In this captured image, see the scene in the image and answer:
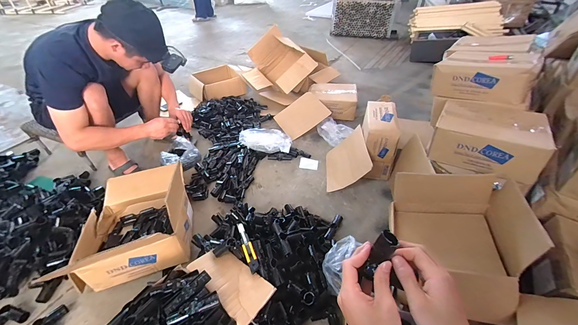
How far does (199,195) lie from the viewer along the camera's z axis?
116.3 centimetres

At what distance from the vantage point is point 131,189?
3.524ft

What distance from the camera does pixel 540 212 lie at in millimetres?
837

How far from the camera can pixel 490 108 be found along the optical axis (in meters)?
0.90

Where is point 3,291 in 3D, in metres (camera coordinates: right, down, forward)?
(-0.945, 0.426, 0.825)

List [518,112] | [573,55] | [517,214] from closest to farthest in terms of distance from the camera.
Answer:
[517,214] → [518,112] → [573,55]

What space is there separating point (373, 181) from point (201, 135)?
1057 mm

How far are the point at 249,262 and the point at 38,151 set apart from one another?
1.53 m

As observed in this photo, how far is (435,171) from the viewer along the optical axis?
3.180 ft

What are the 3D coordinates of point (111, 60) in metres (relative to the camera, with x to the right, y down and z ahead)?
(-0.727, -0.418, 1.019)

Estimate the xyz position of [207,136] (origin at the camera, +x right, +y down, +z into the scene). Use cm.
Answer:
(-50.6, -16.4, 155.5)

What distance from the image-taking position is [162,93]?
1.34 metres

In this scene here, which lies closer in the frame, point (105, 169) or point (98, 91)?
point (98, 91)

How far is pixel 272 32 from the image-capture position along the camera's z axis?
196.9 cm

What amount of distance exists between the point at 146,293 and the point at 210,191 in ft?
1.72

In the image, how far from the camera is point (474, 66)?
3.073 feet

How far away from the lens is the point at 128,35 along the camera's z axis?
0.93 m

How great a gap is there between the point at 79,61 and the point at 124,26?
21.6cm

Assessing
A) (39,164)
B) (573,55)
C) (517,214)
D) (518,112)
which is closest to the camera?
(517,214)

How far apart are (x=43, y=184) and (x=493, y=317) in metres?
1.88

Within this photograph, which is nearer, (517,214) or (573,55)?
(517,214)

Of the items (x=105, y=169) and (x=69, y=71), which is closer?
(x=69, y=71)

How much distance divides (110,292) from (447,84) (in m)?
1.56
